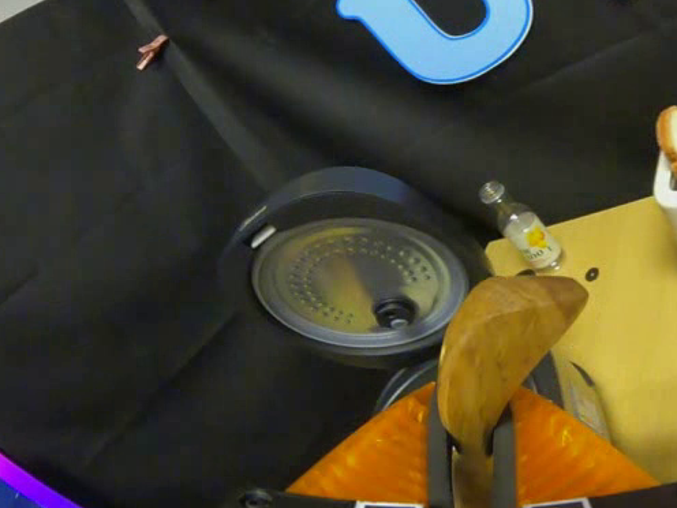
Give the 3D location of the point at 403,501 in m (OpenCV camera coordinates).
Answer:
(0.009, 0.062, 0.081)

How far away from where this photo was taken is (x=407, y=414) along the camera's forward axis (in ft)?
0.393

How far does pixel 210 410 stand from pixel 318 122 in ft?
3.058

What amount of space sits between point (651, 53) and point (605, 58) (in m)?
0.075

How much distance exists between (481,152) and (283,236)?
0.537 metres

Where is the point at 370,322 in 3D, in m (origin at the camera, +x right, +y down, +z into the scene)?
(0.030, 0.079, 0.436)

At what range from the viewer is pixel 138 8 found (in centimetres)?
86.8

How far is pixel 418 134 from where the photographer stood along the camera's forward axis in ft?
2.589

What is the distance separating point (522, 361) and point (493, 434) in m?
0.026

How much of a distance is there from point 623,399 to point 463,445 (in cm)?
39.8

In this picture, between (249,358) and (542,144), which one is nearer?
(542,144)

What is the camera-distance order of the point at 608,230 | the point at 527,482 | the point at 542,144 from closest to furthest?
the point at 527,482 < the point at 608,230 < the point at 542,144

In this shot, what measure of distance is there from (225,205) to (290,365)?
0.578 metres

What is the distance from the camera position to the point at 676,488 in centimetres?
5.6

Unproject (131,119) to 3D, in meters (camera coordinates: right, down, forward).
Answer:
(-0.573, -0.360, 1.016)

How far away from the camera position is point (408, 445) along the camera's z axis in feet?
0.341

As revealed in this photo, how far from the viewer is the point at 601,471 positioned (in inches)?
3.01

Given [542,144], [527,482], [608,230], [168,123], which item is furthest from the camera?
[168,123]

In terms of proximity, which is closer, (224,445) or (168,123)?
(168,123)

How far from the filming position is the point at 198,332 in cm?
116.6

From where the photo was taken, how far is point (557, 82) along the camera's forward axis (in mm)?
571

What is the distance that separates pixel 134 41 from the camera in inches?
35.58
